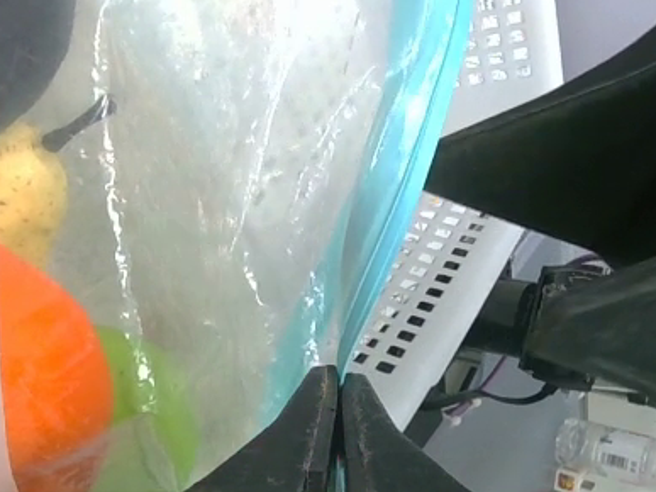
Of the spot at column 477, row 34 and the spot at column 631, row 73, the more remote from the camera is the spot at column 477, row 34.
distance from the spot at column 466, row 464 to the spot at column 246, row 480 is roughly 57.6 centimetres
A string stretched from the spot at column 572, row 341 to the spot at column 302, row 475 would measure 6.5 centimetres.
From the spot at column 477, row 34 to the spot at column 631, row 73 it is 21.3 centimetres.
In camera coordinates, the spot at column 572, row 341 has a depth of 12.4 centimetres.
Comparing how far the spot at column 543, row 151 and the spot at column 466, row 464 are from the camera, the nearer is the spot at column 543, row 151.
The estimated depth of the spot at column 302, row 475 from the camera is 8.3 centimetres.
The camera sees the spot at column 246, row 480 at a depth of 8.1 centimetres.
